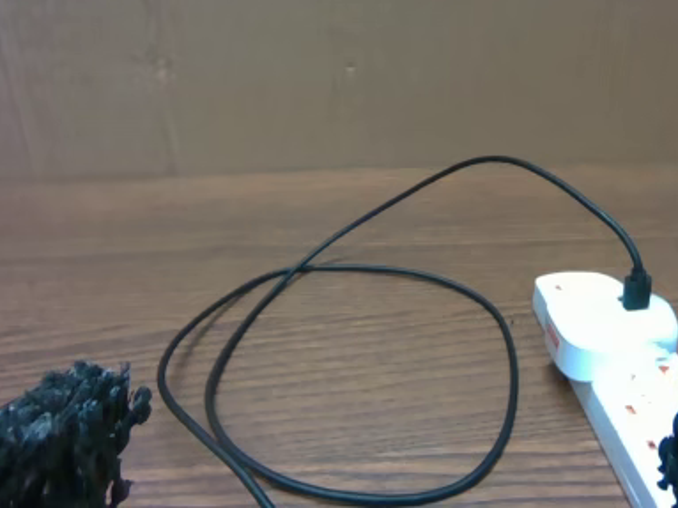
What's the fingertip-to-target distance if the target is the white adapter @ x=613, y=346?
Around 0.242 m to the white adapter @ x=613, y=346.
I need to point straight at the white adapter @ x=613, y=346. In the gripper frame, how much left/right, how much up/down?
Shift 0.108 m right and 0.133 m down.
